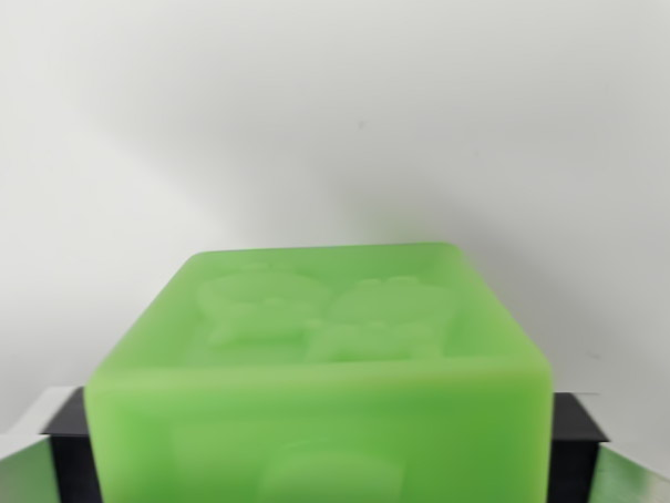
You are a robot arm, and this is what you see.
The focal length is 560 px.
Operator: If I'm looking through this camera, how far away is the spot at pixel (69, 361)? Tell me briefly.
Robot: The range from the camera to the spot at pixel (69, 361) is 0.122 m.
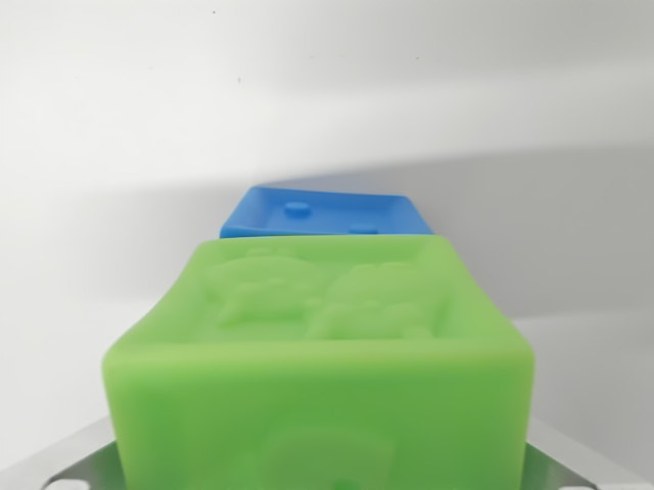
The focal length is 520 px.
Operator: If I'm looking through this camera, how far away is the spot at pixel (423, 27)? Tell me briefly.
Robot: The range from the camera to the spot at pixel (423, 27) is 0.156 m.
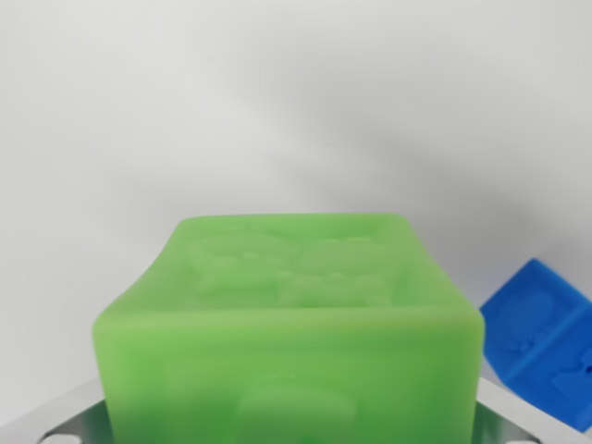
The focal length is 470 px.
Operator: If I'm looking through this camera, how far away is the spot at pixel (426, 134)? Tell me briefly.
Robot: The range from the camera to the spot at pixel (426, 134) is 0.236 m.
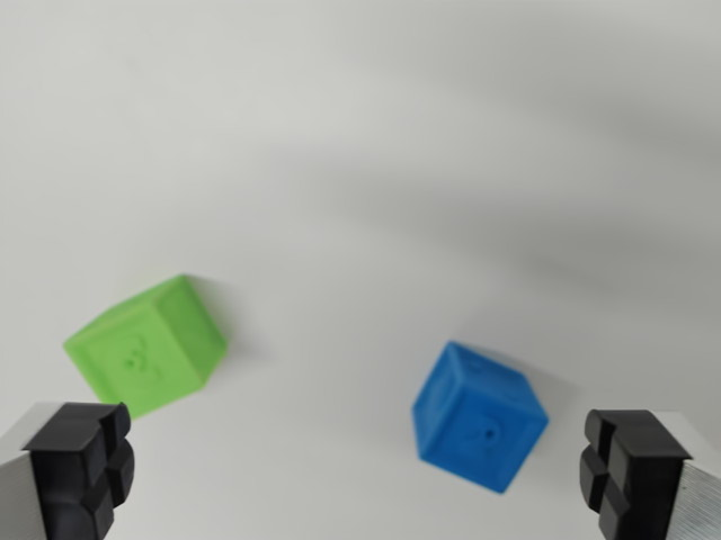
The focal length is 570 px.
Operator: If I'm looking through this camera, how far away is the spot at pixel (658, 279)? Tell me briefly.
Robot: The range from the camera to the spot at pixel (658, 279) is 0.339 m.
